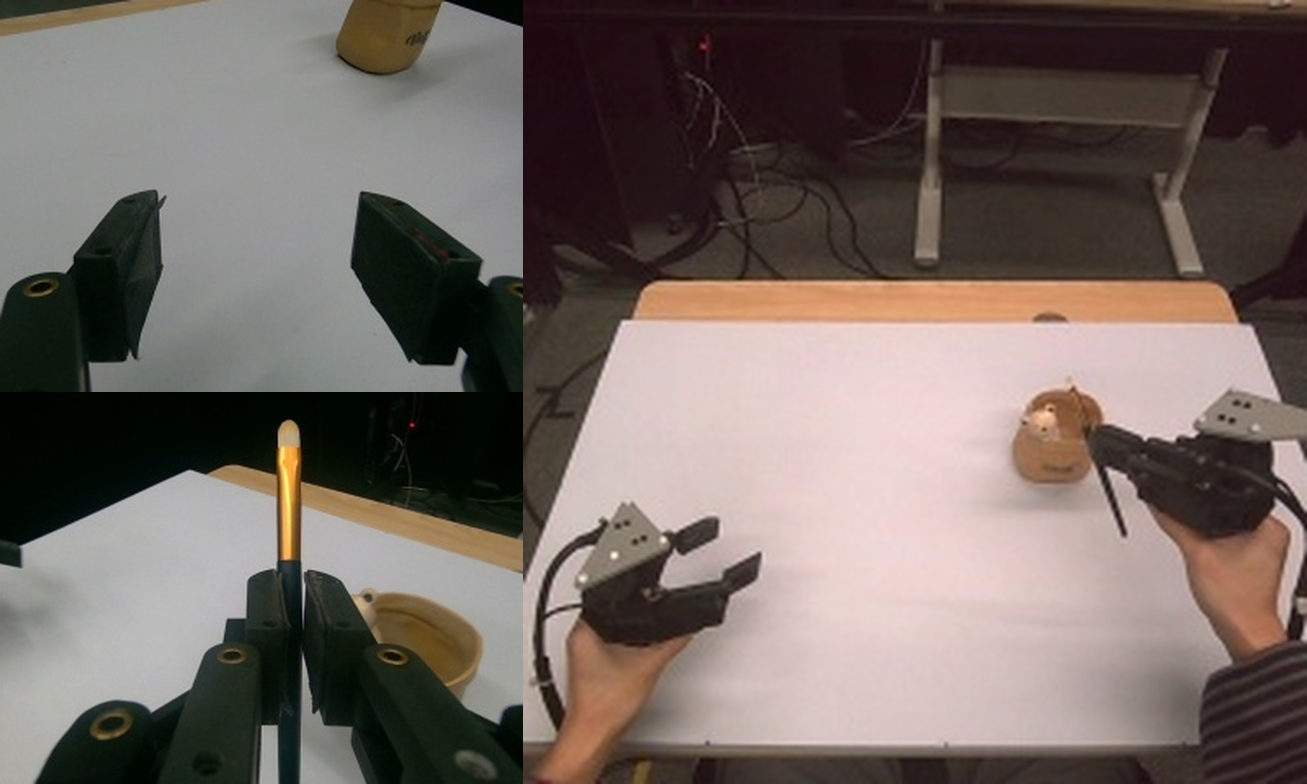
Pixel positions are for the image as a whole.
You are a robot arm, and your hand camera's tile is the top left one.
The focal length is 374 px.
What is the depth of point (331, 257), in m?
0.193
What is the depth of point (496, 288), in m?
0.065
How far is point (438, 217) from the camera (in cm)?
22.0
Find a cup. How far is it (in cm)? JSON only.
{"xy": [384, 34], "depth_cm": 32.1}
